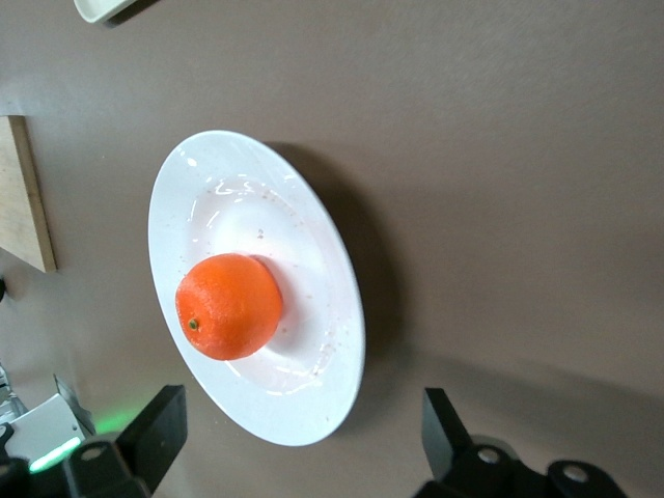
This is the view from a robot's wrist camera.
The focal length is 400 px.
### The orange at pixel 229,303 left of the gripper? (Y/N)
Y

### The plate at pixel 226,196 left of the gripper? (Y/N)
Y

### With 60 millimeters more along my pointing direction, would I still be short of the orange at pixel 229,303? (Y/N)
Y

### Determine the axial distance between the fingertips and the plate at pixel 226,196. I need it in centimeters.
13.8 centimeters

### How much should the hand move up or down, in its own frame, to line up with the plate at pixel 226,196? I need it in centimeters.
up by 8.4 centimeters

